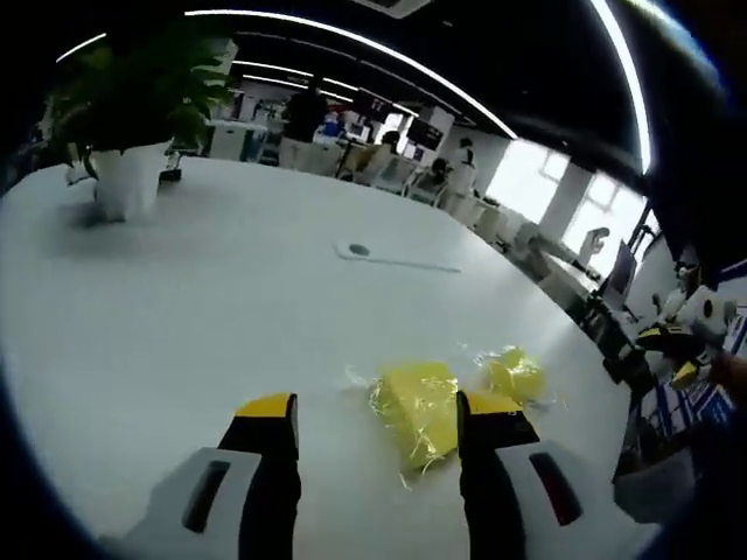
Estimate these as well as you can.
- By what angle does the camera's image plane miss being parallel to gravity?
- 30 degrees.
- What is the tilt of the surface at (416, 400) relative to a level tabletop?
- 1 degree.
